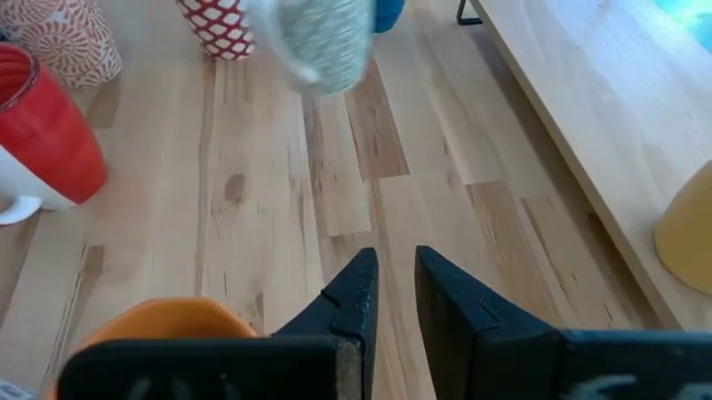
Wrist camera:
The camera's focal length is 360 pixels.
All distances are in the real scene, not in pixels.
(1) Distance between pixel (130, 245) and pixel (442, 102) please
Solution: roughly 31.0 cm
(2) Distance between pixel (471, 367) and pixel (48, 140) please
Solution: roughly 30.0 cm
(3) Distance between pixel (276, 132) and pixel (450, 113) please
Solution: roughly 17.3 cm
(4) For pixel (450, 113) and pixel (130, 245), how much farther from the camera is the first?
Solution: roughly 8.4 cm
